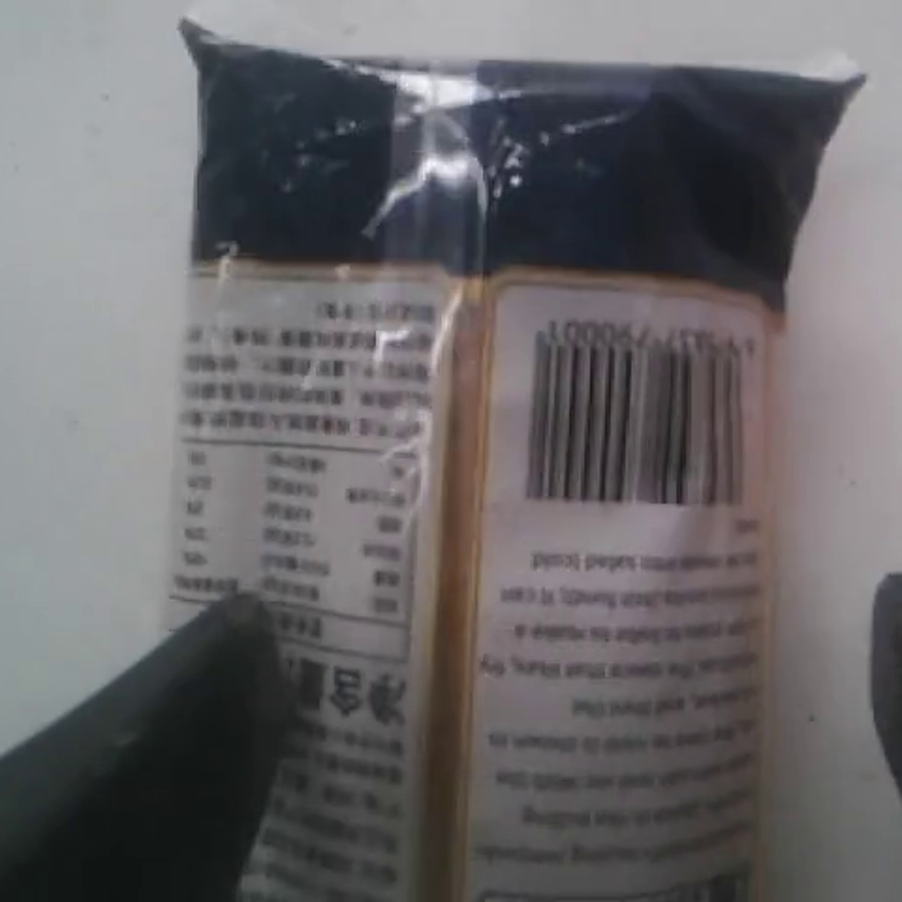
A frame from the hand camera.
To center on the bag located at (x=487, y=290), the arm must translate left.
Along the gripper's pointing direction, the bag located at (x=487, y=290) lies ahead of the fingertips by 0.014 meters.
Looking through the wrist camera, the vertical separation between the gripper's forward line and the bag located at (x=487, y=290) is 0.050 meters up.
